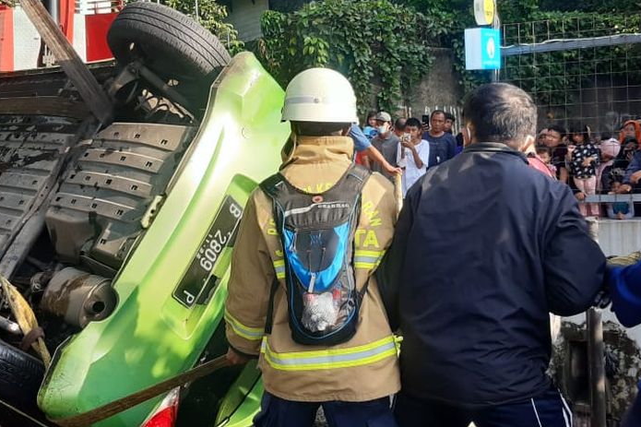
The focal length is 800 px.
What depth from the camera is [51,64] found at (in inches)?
263

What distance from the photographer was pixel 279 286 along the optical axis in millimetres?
2497

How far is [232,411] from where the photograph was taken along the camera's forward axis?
11.0 ft

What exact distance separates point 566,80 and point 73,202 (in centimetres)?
717

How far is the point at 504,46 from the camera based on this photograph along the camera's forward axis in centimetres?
895

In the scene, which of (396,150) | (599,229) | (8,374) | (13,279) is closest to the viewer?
(8,374)

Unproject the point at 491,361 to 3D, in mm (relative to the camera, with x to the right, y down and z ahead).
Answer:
(486, 421, 2320)

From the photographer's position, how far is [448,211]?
7.80 feet

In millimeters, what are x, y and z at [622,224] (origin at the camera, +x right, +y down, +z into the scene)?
(2069, 73, 5530)

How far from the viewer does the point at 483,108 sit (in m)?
2.48

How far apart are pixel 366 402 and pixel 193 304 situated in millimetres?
930

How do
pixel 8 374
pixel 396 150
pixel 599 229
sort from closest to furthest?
pixel 8 374
pixel 599 229
pixel 396 150

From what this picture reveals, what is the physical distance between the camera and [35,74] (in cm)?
441

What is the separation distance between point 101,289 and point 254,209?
855 mm

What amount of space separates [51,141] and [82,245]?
774 millimetres

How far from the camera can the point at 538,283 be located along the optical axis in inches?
92.8

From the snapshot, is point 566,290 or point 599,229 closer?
point 566,290

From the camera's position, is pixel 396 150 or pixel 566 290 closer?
pixel 566 290

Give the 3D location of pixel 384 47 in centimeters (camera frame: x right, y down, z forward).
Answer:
(115, -300, 1429)

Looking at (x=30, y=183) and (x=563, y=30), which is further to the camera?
(x=563, y=30)

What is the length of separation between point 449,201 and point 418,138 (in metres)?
6.46

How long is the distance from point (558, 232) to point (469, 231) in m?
0.26

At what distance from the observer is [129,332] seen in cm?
294
